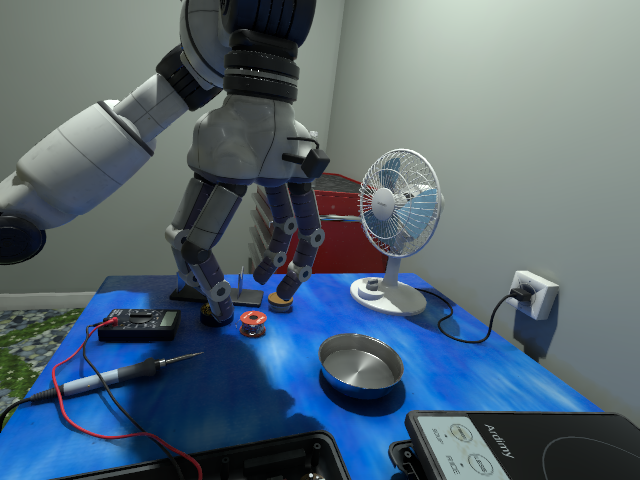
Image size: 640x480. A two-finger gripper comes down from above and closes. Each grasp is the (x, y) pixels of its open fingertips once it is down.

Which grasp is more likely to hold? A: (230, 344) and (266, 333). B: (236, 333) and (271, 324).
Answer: B

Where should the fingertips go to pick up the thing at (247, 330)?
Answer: [[234, 326], [270, 327]]

